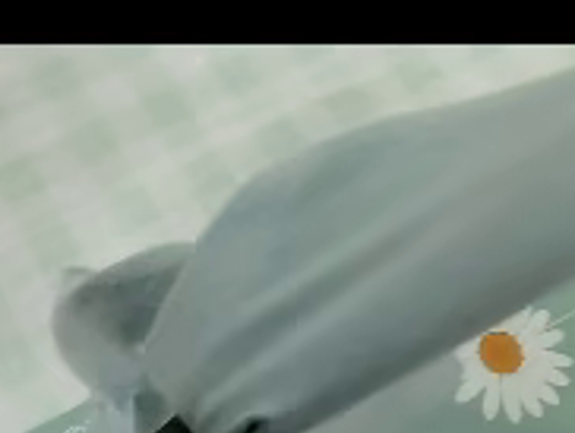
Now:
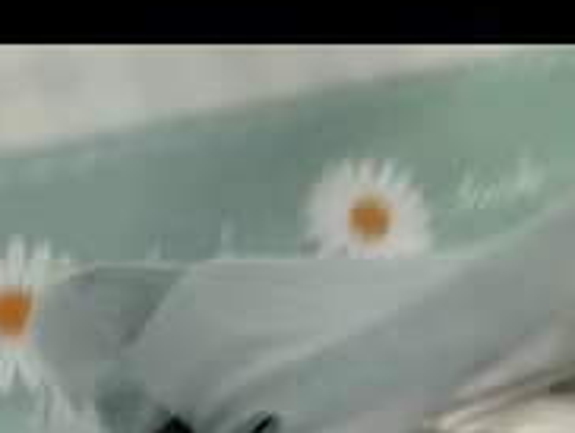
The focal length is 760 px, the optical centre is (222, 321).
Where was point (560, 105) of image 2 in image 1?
out of view
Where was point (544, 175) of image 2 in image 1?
out of view
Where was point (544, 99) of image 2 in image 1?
out of view
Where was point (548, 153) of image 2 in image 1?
out of view
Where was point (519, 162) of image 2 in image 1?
out of view
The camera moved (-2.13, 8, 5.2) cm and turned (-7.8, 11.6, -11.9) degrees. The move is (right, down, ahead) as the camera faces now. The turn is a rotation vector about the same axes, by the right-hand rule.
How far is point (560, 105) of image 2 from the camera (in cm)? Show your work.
Match in image 1: out of view, so can't triangulate
Depth ≈ 72.7 cm
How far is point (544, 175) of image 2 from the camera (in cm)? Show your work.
Match in image 1: out of view, so can't triangulate
Depth ≈ 70.5 cm
